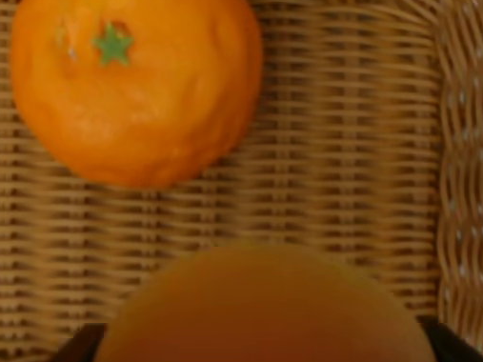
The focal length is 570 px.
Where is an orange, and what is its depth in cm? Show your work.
Position in the image: (137, 73)
Edges: (11, 80), (260, 80)
Size in the image = 260 − 11 = 249 px
Actual size ≈ 7.0 cm
Distance from the camera = focal length × actual size / size in the image = 570 × 7.0 / 249 = 16.0 cm
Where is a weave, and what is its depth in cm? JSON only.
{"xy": [345, 162], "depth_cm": 21.2}
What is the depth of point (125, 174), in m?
0.166
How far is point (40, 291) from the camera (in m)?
0.208
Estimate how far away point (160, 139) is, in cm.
15.9
